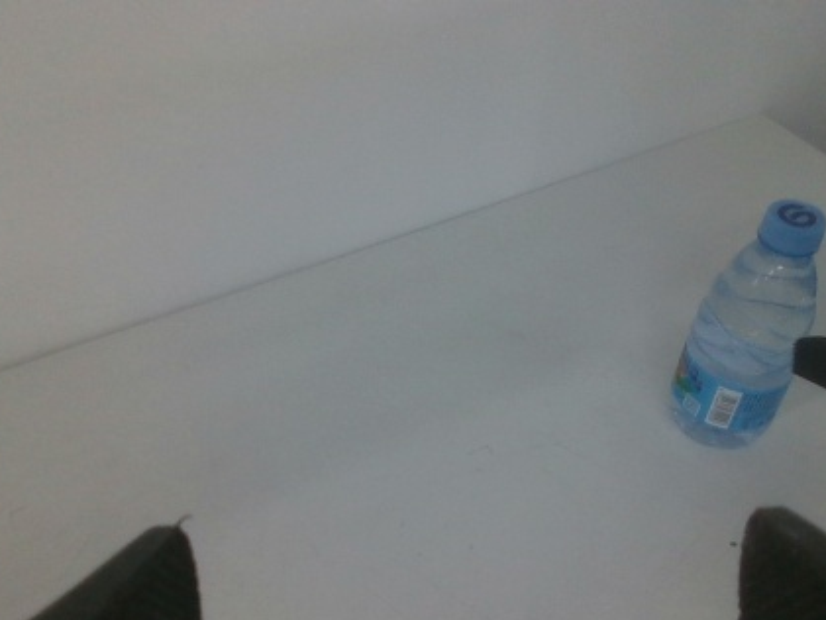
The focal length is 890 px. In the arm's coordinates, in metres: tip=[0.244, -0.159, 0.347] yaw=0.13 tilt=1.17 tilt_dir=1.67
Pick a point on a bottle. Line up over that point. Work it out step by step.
Bottle: at (758, 310)
Going straight down, the gripper lands: below the picture
Offset right in the picture ≈ 0.181 m
Offset up in the picture ≈ 0.291 m
Picture right, in the arm's axes = (cos(yaw), sin(yaw)) = (cos(0.13), sin(0.13)) = (0.992, 0.130)
Picture up, in the arm's axes = (-sin(yaw), cos(yaw)) = (-0.130, 0.992)
Move = offset right · picture right + offset up · picture up = 0.181 · (0.992, 0.130) + 0.291 · (-0.130, 0.992) = (0.142, 0.312) m
Target = tip + move = (0.244, -0.159) + (0.142, 0.312) = (0.386, 0.153) m
Length of the move = √(0.142² + 0.312²) = 0.343 m
Lined up before moving (within 0.02 m)? 0.343 ≥ 0.02, so no
